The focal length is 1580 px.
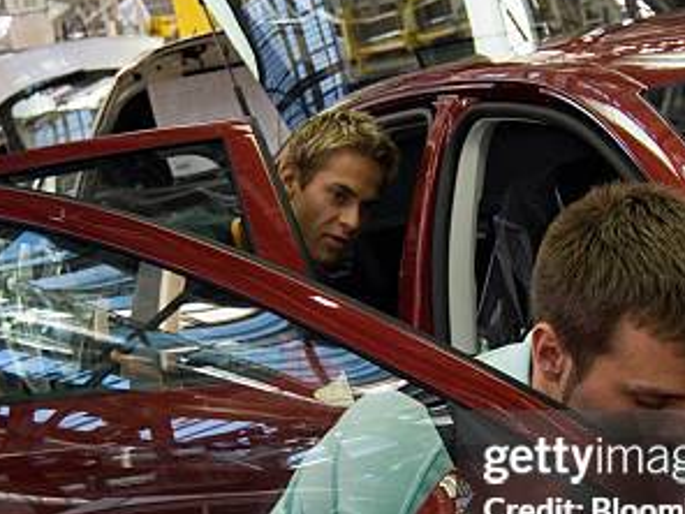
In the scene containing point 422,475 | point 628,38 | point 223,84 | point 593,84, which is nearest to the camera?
point 422,475

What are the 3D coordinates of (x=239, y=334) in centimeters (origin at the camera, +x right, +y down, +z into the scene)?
(-11, 8, 172)

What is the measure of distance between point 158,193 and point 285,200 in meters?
0.25

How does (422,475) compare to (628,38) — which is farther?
(628,38)

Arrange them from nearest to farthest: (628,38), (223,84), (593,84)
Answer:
(593,84)
(628,38)
(223,84)

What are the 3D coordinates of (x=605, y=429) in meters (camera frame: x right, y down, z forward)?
(0.27, 0.18, 1.61)

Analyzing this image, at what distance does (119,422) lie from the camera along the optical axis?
1724 mm

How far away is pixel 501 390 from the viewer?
1596 mm

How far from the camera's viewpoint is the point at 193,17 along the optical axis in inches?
557

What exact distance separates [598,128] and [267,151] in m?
0.88

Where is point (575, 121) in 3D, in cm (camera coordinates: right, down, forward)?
(34, -20, 231)

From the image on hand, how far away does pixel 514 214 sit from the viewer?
3.03 m

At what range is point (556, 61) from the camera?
260cm

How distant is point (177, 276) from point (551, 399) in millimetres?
421

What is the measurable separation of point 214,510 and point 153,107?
5941 millimetres

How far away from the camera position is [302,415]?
5.55ft

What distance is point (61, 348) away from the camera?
1.83 metres

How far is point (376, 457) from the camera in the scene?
163 centimetres

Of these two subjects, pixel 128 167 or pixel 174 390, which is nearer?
pixel 174 390

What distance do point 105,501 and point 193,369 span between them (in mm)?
193

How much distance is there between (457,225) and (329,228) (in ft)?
1.02

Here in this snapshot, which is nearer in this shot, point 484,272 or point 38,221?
point 38,221

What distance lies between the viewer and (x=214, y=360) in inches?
68.9
